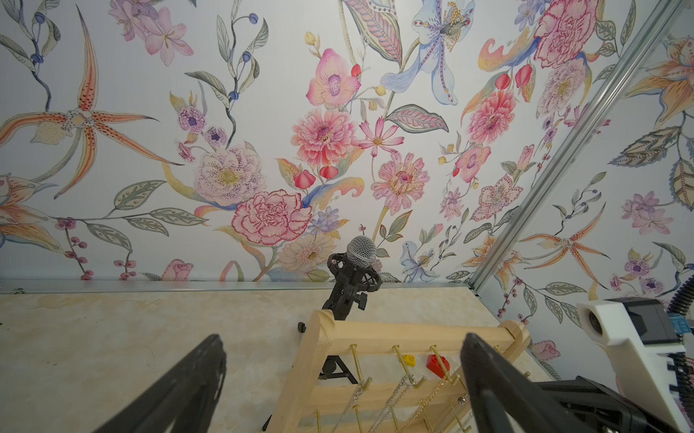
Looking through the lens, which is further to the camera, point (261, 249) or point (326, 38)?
point (261, 249)

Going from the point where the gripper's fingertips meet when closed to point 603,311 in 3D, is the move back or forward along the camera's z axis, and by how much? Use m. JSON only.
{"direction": "forward", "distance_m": 0.103}

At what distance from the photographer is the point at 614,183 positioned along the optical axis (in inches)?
24.30

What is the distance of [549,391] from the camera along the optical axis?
0.733ft

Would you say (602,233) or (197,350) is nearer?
(197,350)

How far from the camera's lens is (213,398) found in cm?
8.7

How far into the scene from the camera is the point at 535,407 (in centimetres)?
6.1

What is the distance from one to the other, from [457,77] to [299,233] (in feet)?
1.48

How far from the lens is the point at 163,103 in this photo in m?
0.36

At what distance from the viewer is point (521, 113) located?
598 millimetres

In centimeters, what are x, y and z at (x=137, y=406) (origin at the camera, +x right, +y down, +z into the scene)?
(-5.3, 4.7, 6.3)

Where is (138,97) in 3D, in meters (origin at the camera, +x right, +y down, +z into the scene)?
(-0.299, -0.154, 0.354)

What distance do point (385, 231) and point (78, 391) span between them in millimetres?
579

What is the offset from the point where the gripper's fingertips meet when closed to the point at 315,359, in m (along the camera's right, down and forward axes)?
(-0.021, 0.052, 0.084)

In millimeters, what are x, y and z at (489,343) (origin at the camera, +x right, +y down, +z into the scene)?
(141, 121, 235)

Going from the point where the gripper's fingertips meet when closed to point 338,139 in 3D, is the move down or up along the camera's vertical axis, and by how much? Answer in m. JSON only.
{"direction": "up", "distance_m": 0.181}

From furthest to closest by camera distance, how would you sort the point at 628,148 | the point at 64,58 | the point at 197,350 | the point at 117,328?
the point at 628,148 > the point at 117,328 > the point at 64,58 > the point at 197,350

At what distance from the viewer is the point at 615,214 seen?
609 mm

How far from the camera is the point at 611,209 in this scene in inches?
24.28

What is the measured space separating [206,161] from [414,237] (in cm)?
53.6

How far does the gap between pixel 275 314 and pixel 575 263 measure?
0.80 metres

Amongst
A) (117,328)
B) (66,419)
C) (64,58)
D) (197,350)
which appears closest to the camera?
(197,350)

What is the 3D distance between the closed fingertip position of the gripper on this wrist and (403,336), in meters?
0.13

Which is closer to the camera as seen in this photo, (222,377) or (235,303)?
(222,377)

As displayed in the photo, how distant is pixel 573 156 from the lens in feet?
2.28

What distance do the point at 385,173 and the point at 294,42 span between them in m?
0.29

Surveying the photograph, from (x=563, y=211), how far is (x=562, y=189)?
0.06 metres
